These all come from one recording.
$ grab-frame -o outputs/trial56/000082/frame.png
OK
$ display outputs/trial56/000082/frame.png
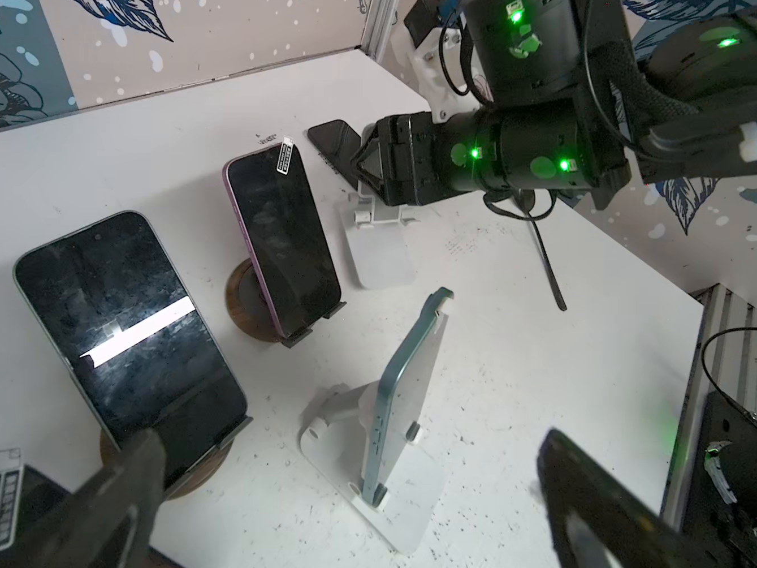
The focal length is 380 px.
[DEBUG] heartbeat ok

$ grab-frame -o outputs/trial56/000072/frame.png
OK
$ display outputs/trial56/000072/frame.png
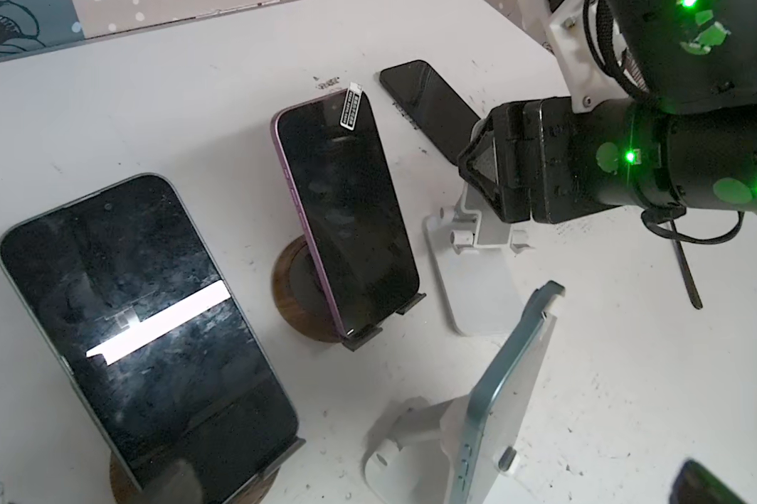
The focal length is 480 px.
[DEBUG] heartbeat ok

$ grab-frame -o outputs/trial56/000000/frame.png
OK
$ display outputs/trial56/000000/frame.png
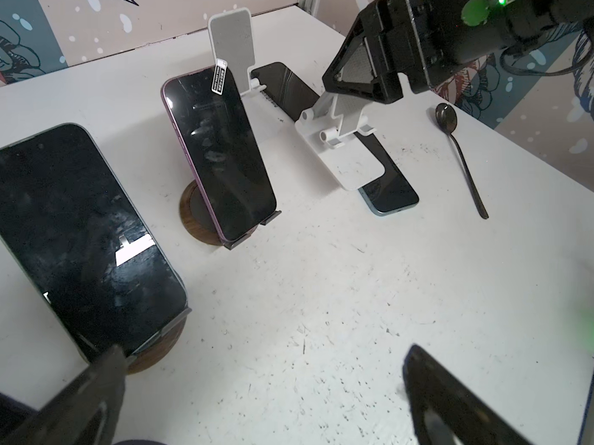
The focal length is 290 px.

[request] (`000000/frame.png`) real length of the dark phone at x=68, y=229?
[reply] 18.2 centimeters.
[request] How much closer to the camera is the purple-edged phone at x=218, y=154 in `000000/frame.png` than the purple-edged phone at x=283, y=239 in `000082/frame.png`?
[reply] 5.3 centimeters.
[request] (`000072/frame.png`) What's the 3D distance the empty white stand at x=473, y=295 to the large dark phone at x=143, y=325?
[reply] 25.0 centimeters.
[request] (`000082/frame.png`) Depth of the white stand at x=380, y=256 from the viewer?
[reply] 44.6 centimeters.
